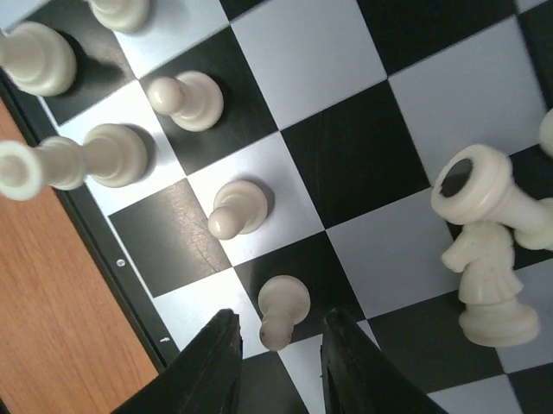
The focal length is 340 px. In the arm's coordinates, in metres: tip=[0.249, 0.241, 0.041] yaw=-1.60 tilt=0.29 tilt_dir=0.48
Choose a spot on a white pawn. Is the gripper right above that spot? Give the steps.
White pawn: at (282, 299)
Where the gripper would land: (280, 326)
Gap right in the image ≈ 0.000 m
Gap up in the image ≈ 0.007 m
Image right, in the arm's axes = (cos(yaw), sin(yaw)) = (cos(-1.60), sin(-1.60)) = (-0.029, -1.000)
Image up, in the arm's axes = (-sin(yaw), cos(yaw)) = (1.000, -0.029)
Move = gap right × image right + gap up × image up = 0.000 × (-0.029, -1.000) + 0.007 × (1.000, -0.029) = (0.007, 0.000) m
New position = tip + move = (0.249, 0.241) + (0.007, 0.000) = (0.256, 0.241) m
Distance to move = √(0.007² + 0.000²) = 0.007 m
Lined up (within 0.02 m)? 0.007 < 0.02, so yes
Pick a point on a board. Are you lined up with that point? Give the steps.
Board: at (354, 97)
Where the gripper would land: (280, 326)
Gap right in the image ≈ 0.017 m
Gap up in the image ≈ 0.063 m
Image right, in the arm's axes = (cos(yaw), sin(yaw)) = (cos(-1.60), sin(-1.60)) = (-0.029, -1.000)
Image up, in the arm's axes = (-sin(yaw), cos(yaw)) = (1.000, -0.029)
Move = gap right × image right + gap up × image up = 0.017 × (-0.029, -1.000) + 0.063 × (1.000, -0.029) = (0.063, -0.019) m
New position = tip + move = (0.249, 0.241) + (0.063, -0.019) = (0.312, 0.222) m
Distance to move = √(0.063² + (-0.019)²) = 0.066 m
Lined up (within 0.02 m)? 0.066 ≥ 0.02, so no
